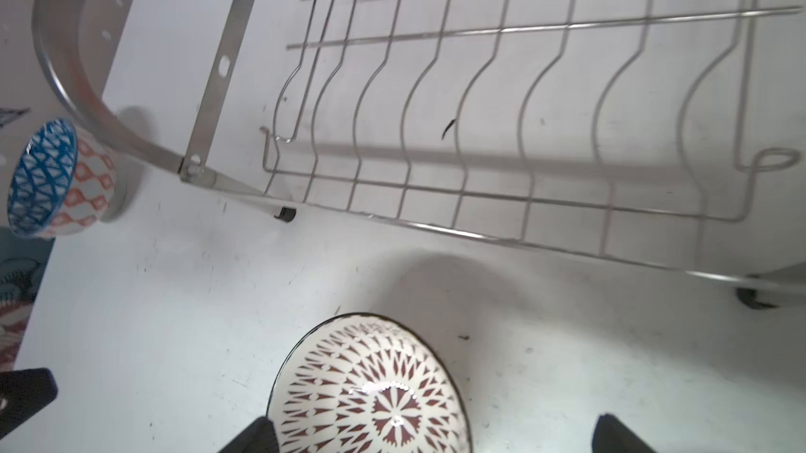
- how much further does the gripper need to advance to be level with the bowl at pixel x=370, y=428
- 0.069 m.
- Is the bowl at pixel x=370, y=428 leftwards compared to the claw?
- Yes.
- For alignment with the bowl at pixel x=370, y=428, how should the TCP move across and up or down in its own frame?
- 0.039 m left and 0.095 m down.
